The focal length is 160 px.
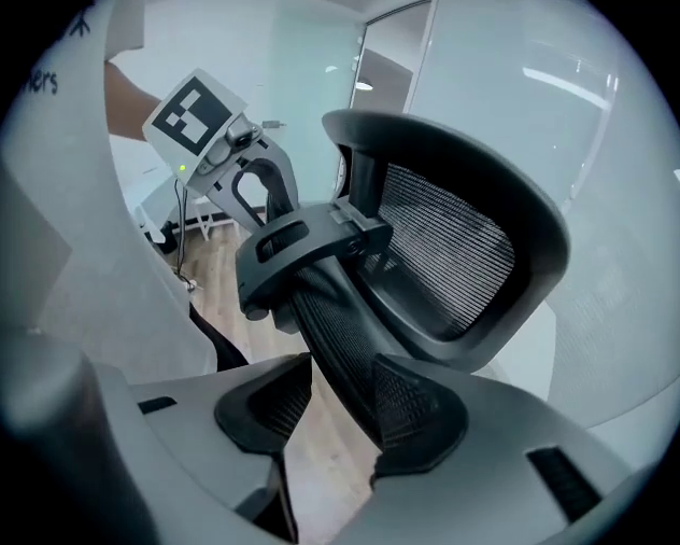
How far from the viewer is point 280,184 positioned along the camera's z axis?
19.0 centimetres

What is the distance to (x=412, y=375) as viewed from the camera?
62 mm

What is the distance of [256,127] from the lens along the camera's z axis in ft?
0.429

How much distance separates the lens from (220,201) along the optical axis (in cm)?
15.4

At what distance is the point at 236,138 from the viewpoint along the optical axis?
0.115 metres

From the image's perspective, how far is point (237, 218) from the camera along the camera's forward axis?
173 millimetres

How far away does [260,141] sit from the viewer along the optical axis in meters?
0.150

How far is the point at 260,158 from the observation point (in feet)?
0.520
